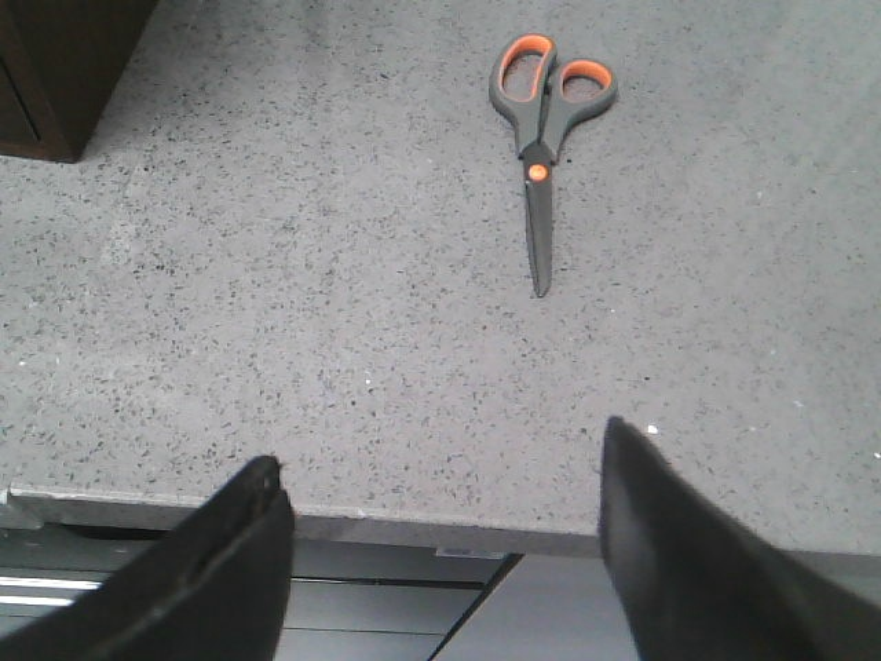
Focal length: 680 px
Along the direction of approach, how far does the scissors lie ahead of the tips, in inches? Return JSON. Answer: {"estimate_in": 12.8}
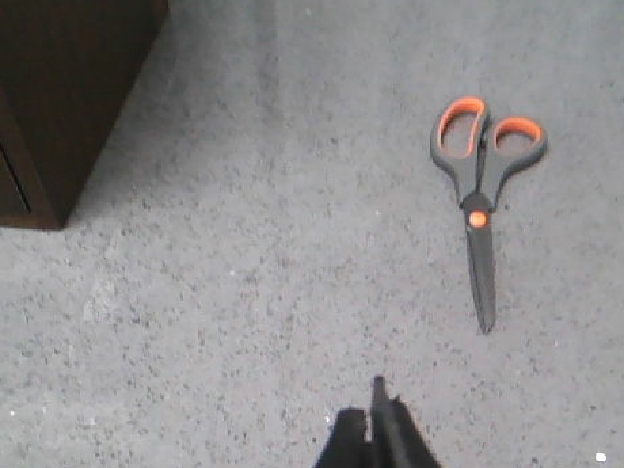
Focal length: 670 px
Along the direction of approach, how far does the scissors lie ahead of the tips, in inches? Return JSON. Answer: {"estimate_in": 13.2}
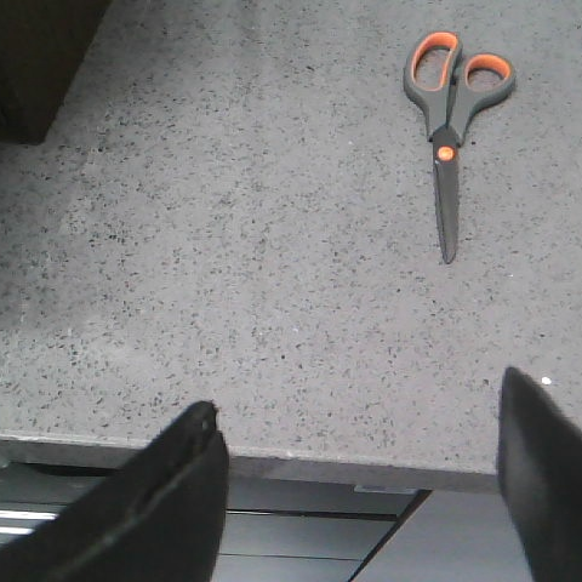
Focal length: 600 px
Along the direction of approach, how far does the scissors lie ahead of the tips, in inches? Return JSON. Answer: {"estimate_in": 12.9}
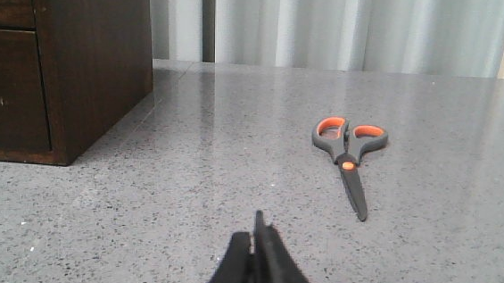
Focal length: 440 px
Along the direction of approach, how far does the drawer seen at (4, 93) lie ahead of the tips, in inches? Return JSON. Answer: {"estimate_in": 9.6}
